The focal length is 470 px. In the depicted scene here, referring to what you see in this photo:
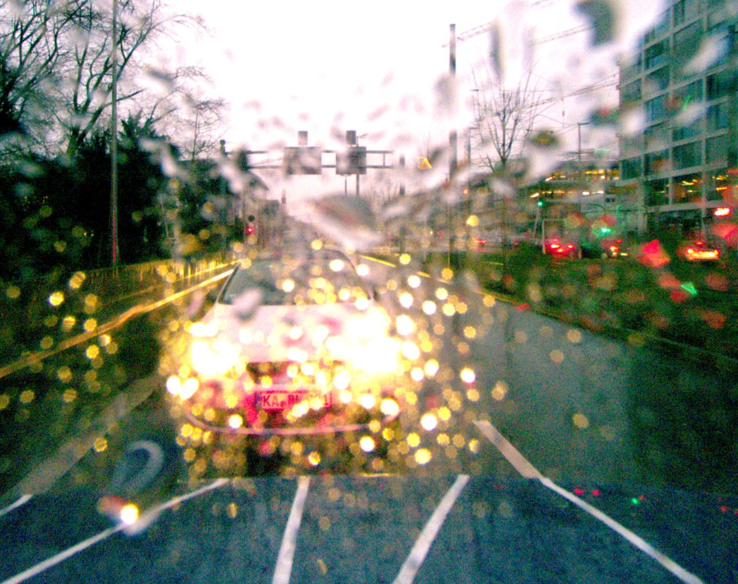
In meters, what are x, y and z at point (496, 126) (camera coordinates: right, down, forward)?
(3.80, -5.12, 14.55)

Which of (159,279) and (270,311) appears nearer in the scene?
(270,311)

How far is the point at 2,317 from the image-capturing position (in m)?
6.36

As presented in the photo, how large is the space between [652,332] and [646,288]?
6.93 metres

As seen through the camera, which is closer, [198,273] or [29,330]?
[29,330]

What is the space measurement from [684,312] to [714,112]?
51364 millimetres

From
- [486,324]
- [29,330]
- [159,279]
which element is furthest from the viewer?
[159,279]

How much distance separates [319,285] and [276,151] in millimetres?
24185

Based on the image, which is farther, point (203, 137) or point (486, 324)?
point (203, 137)

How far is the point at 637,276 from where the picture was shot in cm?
1737

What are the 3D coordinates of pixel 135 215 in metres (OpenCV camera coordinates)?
(-10.00, -3.22, 18.45)

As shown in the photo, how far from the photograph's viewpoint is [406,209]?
2891 cm

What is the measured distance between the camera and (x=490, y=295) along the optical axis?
12002 mm

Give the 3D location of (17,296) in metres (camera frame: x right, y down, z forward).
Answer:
(-5.57, 0.09, 6.71)

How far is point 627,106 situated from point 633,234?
18470 millimetres

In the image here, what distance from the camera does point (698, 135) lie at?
5098 cm

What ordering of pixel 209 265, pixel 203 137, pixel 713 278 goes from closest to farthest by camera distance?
pixel 713 278
pixel 209 265
pixel 203 137

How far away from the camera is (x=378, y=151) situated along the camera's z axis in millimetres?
28140

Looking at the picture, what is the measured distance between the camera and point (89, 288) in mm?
9087

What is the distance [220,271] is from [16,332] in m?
14.9

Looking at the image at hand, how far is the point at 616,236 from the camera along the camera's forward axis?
7033 centimetres

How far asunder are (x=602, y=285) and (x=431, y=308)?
6.18 meters

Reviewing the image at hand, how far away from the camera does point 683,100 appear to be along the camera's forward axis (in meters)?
53.0
